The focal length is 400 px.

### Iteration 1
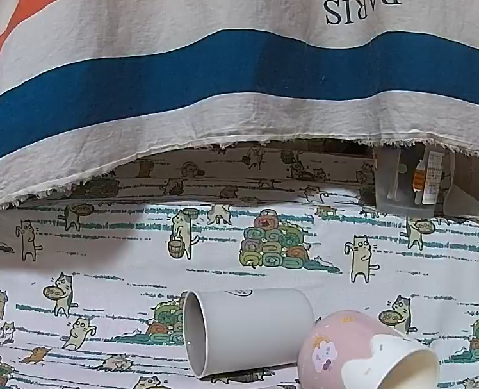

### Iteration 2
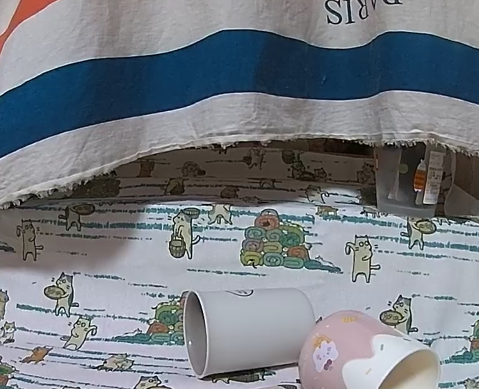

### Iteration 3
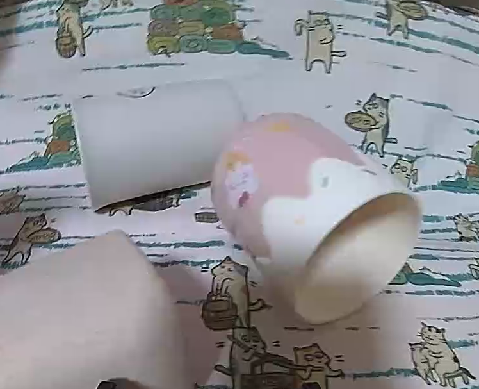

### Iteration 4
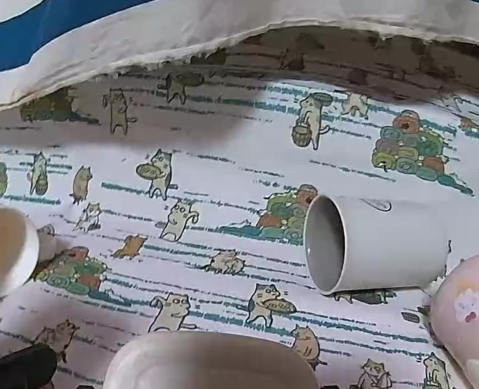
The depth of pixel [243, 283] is 12.7 inches.
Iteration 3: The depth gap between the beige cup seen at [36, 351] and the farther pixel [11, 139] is 8.8 inches.
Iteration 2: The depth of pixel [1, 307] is 16.4 inches.
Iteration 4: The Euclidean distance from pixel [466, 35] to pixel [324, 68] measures 6.5 inches.
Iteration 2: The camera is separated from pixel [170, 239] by 16.8 inches.
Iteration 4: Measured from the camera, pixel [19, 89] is 12.9 inches away.
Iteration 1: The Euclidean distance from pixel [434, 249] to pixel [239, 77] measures 11.1 inches.
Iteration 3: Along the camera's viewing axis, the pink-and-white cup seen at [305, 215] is 6.3 inches out.
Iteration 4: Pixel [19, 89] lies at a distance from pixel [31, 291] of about 7.6 inches.
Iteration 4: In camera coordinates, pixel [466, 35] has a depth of 12.3 inches.
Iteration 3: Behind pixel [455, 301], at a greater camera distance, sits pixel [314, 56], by 3.5 inches.
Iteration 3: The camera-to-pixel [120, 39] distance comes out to 11.6 inches.
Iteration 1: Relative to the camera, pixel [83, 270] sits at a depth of 16.9 inches.
